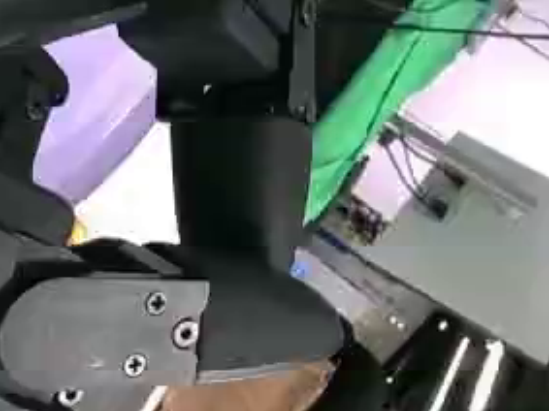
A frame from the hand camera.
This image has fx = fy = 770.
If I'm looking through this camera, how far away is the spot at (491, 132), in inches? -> 85.8 inches from the camera.
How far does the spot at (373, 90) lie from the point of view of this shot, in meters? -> Estimated at 0.928 meters.
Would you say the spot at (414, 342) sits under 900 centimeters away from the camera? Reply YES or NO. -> YES
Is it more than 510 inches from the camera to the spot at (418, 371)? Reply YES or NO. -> NO
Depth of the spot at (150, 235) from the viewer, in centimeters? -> Looks like 79.1 centimeters.
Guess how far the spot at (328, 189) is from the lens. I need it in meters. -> I'd say 1.045 meters.
